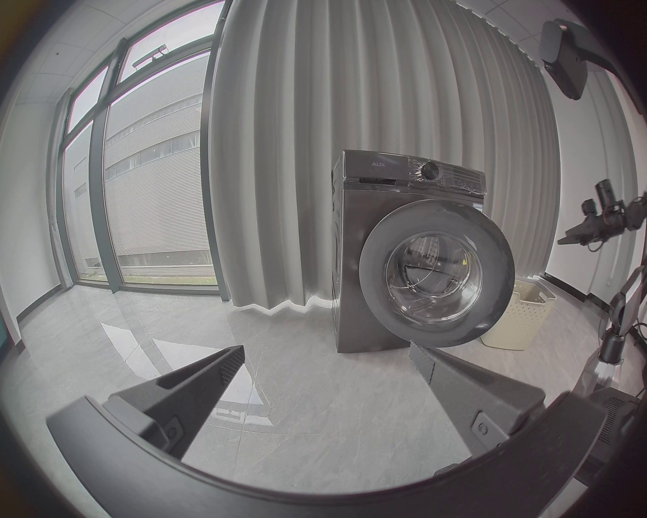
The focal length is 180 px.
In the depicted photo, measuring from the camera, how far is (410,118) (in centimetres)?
79.2

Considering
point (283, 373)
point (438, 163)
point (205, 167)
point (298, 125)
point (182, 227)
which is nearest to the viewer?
point (438, 163)

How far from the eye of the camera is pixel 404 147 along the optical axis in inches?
33.32

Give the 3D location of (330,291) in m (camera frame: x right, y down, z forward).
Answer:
(0.052, 0.208, 1.113)

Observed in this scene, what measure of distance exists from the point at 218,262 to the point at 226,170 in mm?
582

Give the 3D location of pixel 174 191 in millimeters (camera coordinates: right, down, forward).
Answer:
(-1118, -510, 1031)

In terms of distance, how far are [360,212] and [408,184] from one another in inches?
7.39

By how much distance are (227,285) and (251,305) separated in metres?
0.213

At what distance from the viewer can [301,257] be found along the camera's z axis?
1007 mm

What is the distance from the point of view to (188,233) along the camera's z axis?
3.826ft

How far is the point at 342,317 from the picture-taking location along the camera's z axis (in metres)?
0.682

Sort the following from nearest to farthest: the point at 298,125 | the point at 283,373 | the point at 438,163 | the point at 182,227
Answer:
the point at 438,163 < the point at 283,373 < the point at 298,125 < the point at 182,227

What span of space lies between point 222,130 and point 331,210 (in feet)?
2.478

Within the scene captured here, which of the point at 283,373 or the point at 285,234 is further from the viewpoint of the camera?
the point at 285,234

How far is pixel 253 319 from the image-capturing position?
3.316 feet

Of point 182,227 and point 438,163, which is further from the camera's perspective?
point 182,227

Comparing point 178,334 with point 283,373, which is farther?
point 178,334

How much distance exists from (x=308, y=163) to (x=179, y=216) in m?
1.070

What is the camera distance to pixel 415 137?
2.796 feet

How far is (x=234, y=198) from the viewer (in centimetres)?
88.6

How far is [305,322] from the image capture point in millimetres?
1001

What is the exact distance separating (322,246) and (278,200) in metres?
0.357

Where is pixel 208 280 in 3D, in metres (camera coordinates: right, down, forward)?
(-0.970, 0.188, 1.333)
